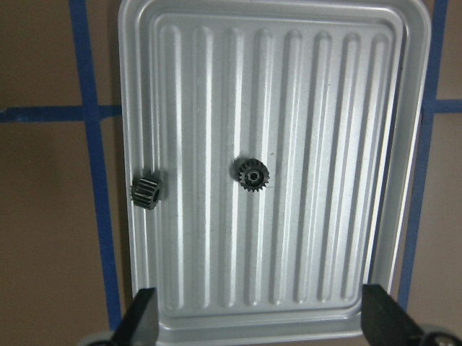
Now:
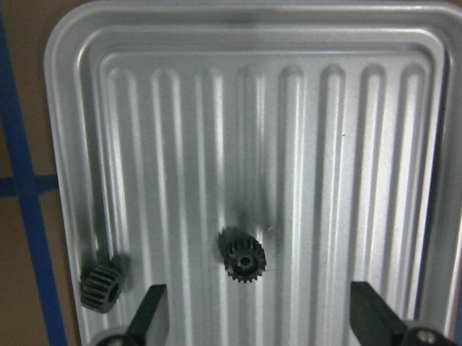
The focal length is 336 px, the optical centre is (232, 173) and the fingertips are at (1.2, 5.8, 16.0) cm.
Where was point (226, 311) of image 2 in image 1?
[236, 218]
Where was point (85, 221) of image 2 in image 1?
[137, 142]
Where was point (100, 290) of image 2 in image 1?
[147, 194]
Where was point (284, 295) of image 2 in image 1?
[280, 207]
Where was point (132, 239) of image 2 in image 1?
[170, 158]
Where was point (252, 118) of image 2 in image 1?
[263, 68]
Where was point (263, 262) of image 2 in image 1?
[267, 176]
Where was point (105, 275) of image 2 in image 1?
[149, 184]
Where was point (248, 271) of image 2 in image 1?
[255, 183]
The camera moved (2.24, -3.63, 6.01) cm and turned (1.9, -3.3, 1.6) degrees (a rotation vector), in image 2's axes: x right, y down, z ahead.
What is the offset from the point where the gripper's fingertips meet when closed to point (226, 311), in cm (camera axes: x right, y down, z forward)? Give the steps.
In image 1: (236, 218)
Lens distortion: small
Corrected for the turn = (236, 218) rotated by (-1.9, 3.3, -1.6) degrees = (257, 229)
Disparity in y = 229 - 311 = -82 px
Pixels from centre = 229 - 173 = 56 px
Depth = (focal length · move down - pixels from centre · move ahead) / disparity = (336 · (-3.63) - 56 · 6.01) / (-82) = (-1219.68 - 336.56) / (-82) = -1556.24 / (-82) = 19.0 cm
Right of the camera = (x - centre x) · depth / focal length = (226 - 232) · 19.0 / 336 = -0.3 cm
Down from the camera = (y - centre y) · depth / focal length = (311 - 173) · 19.0 / 336 = 7.8 cm
From the fingertips = (right, down, depth) - fingertips = (-0.3, 7.8, 19.0) - (1.2, 5.8, 16.0) = (-1.5, 2.0, 3.0) cm
Between the fingers? no
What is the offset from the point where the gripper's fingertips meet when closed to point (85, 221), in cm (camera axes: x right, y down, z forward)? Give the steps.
In image 1: (137, 142)
Lens distortion: small
Corrected for the turn = (137, 142) rotated by (-1.9, 3.3, -1.6) degrees = (157, 156)
Disparity in x = 157 - 85 = 72 px
Pixels from centre = 157 - 232 = -75 px
Depth = (focal length · move right - pixels from centre · move ahead) / disparity = (336 · 2.24 - (-75) · 6.01) / 72 = (752.64 - (-450.75)) / 72 = 1203.39 / 72 = 16.7 cm
Right of the camera = (x - centre x) · depth / focal length = (85 - 232) · 16.7 / 336 = -7.3 cm
Down from the camera = (y - centre y) · depth / focal length = (221 - 173) · 16.7 / 336 = 2.4 cm
From the fingertips = (right, down, depth) - fingertips = (-7.3, 2.4, 16.7) - (1.2, 5.8, 16.0) = (-8.5, -3.4, 0.7) cm
Between the fingers? no
